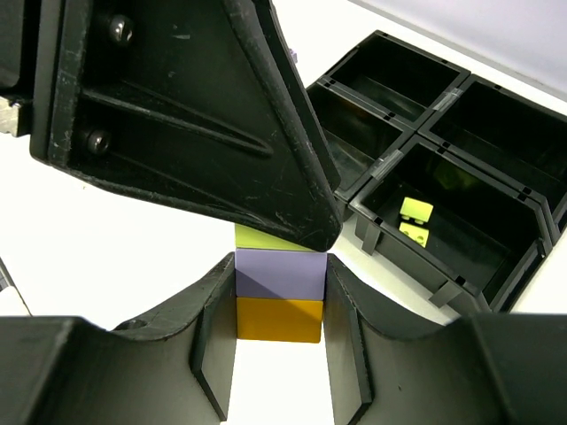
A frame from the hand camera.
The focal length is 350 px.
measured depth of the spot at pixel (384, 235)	13.7 inches.
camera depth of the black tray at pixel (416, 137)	14.9 inches.
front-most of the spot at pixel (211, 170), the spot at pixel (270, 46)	The spot at pixel (211, 170).
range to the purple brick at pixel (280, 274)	4.8 inches.
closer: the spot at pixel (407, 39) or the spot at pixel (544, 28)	The spot at pixel (544, 28).
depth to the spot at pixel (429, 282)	14.0 inches.
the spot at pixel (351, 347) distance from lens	3.1 inches.
